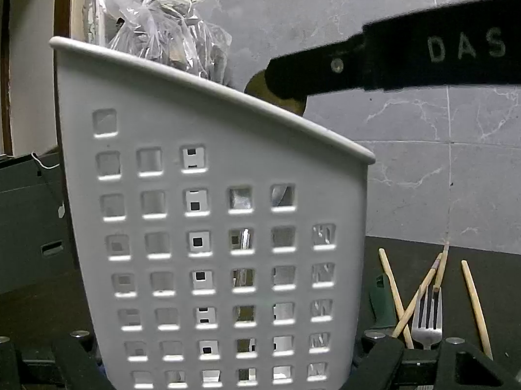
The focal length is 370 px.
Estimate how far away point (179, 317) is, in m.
0.09
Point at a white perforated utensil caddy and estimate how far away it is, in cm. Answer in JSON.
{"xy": [217, 210], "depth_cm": 8.5}
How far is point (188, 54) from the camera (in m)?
0.48
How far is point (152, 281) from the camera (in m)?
0.09
